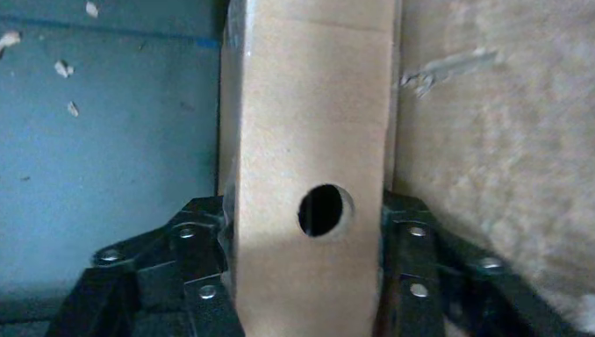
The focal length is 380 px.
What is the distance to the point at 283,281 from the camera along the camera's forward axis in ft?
0.39

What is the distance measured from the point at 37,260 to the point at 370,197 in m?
0.23

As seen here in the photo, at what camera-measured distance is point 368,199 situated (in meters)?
0.12

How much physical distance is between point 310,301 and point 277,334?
0.047ft

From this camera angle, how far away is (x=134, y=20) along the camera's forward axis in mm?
228

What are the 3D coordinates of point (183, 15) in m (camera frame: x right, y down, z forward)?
(-0.071, -0.095, 0.236)

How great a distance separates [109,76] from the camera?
237mm

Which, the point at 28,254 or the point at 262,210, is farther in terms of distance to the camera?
the point at 28,254

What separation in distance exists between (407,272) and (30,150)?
0.770ft

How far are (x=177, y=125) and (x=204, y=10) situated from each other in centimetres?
7.5

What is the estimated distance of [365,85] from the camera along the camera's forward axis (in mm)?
122

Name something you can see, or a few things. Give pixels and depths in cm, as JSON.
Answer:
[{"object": "box", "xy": [315, 142], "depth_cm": 11.9}]

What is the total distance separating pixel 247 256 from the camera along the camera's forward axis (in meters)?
0.12

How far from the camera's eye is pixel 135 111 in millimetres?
245

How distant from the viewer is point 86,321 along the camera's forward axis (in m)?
0.08

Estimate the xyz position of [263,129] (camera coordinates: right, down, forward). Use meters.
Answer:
(-0.010, -0.012, 0.115)

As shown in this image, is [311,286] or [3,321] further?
[3,321]
